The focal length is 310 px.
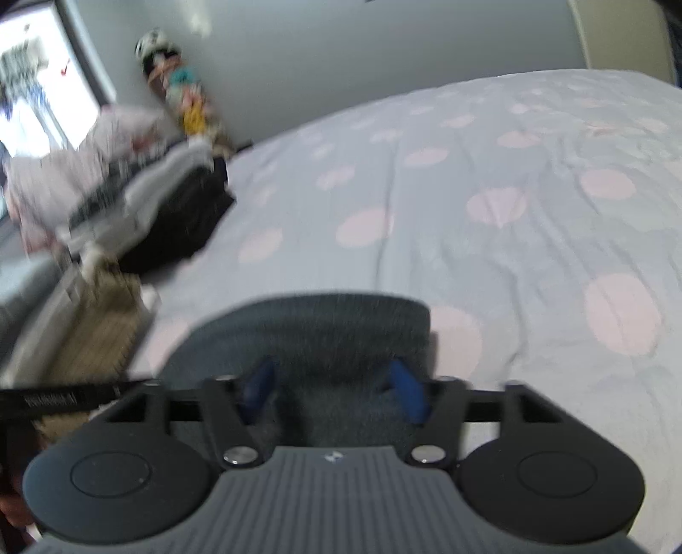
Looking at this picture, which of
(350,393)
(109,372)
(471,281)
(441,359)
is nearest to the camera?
(350,393)

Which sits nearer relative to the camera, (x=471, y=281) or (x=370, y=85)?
(x=471, y=281)

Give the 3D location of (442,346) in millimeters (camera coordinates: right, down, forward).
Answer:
(75, 42, 215)

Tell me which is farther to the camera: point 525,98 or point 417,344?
point 525,98

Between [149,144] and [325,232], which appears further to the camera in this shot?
[149,144]

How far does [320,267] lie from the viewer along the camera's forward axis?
0.344 m

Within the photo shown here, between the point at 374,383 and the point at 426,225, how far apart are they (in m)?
0.215

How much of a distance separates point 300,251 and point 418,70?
5.509 ft

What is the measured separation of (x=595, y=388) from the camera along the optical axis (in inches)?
5.49

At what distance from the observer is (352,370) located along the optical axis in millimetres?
163

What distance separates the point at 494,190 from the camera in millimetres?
325

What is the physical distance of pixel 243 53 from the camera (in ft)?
5.203

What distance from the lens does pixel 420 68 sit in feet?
4.788

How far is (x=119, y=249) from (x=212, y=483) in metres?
0.562

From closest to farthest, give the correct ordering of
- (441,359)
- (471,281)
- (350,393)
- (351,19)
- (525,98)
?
1. (350,393)
2. (441,359)
3. (471,281)
4. (525,98)
5. (351,19)

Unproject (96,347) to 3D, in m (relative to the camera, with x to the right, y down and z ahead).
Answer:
(-0.314, 0.080, 0.333)

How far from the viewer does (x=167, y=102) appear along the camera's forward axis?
5.492 feet

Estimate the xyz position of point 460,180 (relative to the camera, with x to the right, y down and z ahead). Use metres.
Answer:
(0.156, -0.133, 0.368)

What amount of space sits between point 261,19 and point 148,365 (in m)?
2.045

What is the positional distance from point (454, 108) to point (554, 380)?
2.221 ft

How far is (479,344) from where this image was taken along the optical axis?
0.203 meters

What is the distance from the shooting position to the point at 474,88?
0.744m

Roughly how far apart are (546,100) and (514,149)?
307mm
